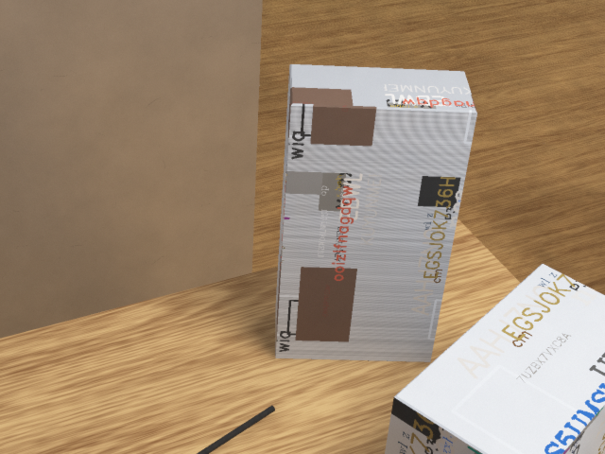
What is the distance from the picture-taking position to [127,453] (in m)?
0.509

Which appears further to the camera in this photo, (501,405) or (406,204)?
(406,204)

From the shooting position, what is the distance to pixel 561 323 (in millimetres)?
489

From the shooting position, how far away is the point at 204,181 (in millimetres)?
1025

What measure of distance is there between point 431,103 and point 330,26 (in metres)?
2.075

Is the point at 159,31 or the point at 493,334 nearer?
the point at 493,334

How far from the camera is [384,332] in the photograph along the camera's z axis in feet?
1.832

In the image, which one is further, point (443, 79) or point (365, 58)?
point (365, 58)

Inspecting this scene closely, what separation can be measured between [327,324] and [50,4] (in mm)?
437

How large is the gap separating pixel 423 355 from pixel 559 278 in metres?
0.094

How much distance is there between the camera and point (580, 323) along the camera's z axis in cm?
49.0

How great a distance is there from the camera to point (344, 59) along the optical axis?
2.377 meters

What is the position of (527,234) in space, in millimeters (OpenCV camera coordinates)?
(414, 13, 1872)

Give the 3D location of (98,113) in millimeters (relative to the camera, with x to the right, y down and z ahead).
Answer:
(-185, -104, 925)

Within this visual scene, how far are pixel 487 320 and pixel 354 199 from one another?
8.8cm

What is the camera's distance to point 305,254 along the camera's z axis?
52.4 centimetres

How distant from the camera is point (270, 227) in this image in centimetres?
184.1
